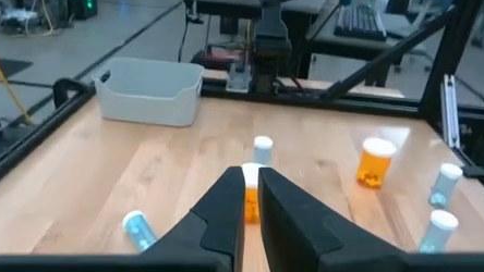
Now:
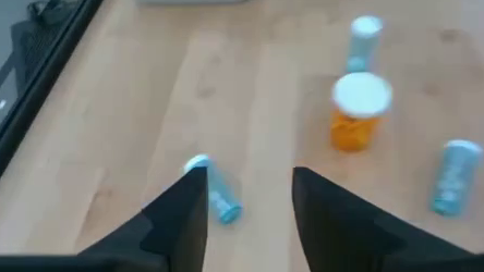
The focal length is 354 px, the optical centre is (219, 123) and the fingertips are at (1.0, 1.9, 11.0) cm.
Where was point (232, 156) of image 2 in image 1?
[162, 220]
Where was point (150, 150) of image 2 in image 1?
[97, 211]
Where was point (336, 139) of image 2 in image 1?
[245, 213]
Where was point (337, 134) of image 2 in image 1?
[245, 210]
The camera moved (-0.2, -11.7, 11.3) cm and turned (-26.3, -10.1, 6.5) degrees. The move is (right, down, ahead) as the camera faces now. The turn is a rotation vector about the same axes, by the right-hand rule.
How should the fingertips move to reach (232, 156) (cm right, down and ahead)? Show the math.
In image 1: (162, 220)
Lens distortion: small
Corrected for the turn = (162, 220) rotated by (26.3, 10.1, -6.5) degrees = (228, 56)
Shift in y = 56 - 156 = -100 px
Pixels from centre = 56 - 123 = -67 px
Depth = (focal length * move down - pixels from centre * move ahead) / shift = (354 * (-11.7) - (-67) * 11.3) / (-100) = (-4141.8 - (-757.1)) / (-100) = -3384.7 / (-100) = 33.8 cm
Right of the camera = (x - centre x) * depth / focal length = (232 - 219) * 33.8 / 354 = 1.2 cm
Down from the camera = (y - centre y) * depth / focal length = (156 - 123) * 33.8 / 354 = 3.2 cm
Offset = (right, down, depth) - fingertips = (1.2, 3.2, 33.8) - (1.0, 1.9, 11.0) = (0.2, 1.3, 22.8) cm
Between the fingers? no
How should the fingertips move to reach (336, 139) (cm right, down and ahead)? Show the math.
In image 1: (245, 213)
Lens distortion: small
Corrected for the turn = (245, 213) rotated by (26.3, 10.1, -6.5) degrees = (311, 40)
Shift in y = 40 - 139 = -99 px
Pixels from centre = 40 - 123 = -83 px
Depth = (focal length * move down - pixels from centre * move ahead) / shift = (354 * (-11.7) - (-83) * 11.3) / (-99) = (-4141.8 - (-937.9)) / (-99) = -3203.9 / (-99) = 32.4 cm
Right of the camera = (x - centre x) * depth / focal length = (336 - 219) * 32.4 / 354 = 10.7 cm
Down from the camera = (y - centre y) * depth / focal length = (139 - 123) * 32.4 / 354 = 1.5 cm
Offset = (right, down, depth) - fingertips = (10.7, 1.5, 32.4) - (1.0, 1.9, 11.0) = (9.7, -0.4, 21.4) cm
Between the fingers? no
